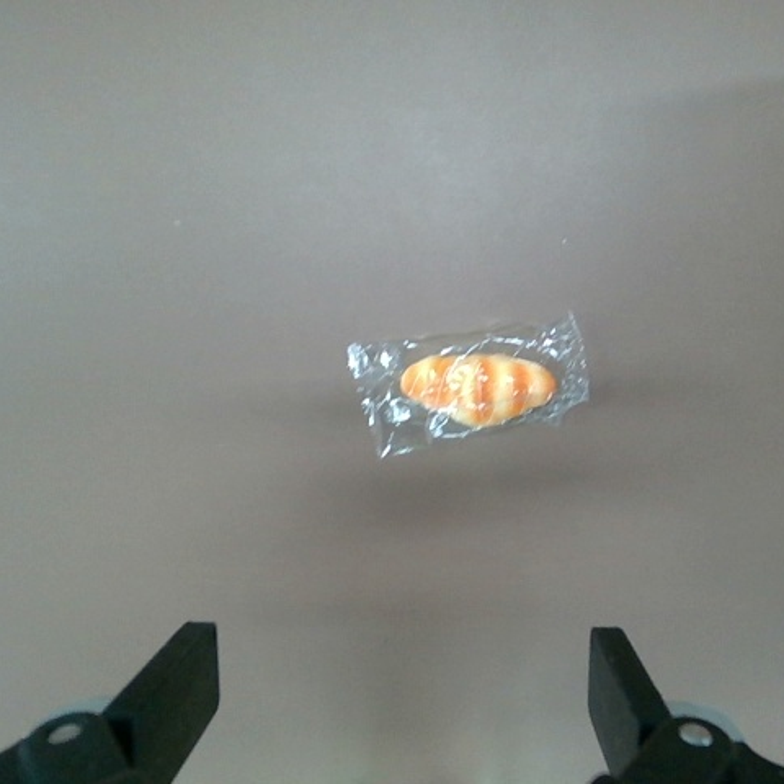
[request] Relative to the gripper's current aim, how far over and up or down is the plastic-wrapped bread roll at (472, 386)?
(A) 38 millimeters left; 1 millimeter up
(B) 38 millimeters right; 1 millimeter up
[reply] B
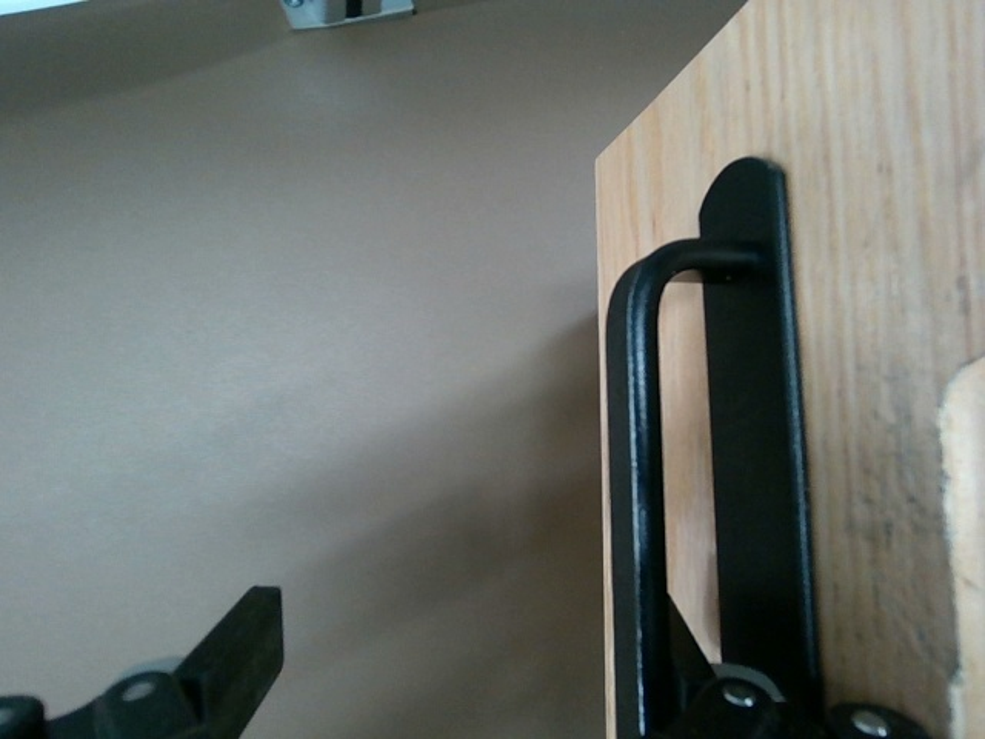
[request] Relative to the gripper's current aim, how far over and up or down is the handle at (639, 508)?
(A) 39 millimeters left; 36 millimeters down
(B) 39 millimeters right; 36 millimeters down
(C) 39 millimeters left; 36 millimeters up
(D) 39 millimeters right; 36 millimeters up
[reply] D
